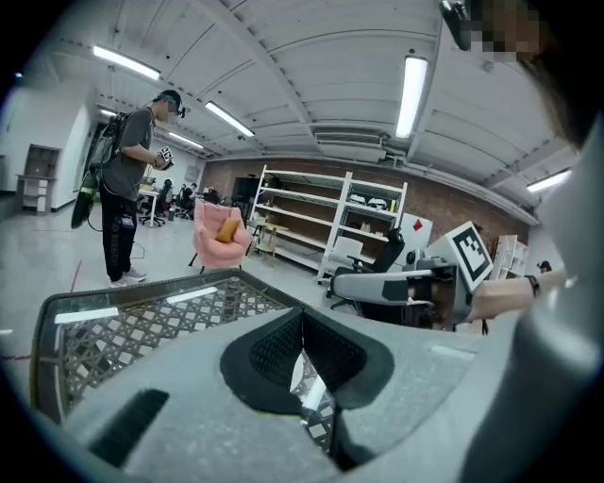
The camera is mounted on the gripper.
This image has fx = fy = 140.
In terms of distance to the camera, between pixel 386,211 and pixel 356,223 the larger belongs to pixel 356,223.
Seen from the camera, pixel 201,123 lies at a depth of 2.89 metres.
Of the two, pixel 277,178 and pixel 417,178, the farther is pixel 277,178.
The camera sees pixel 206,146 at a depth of 4.24 metres.
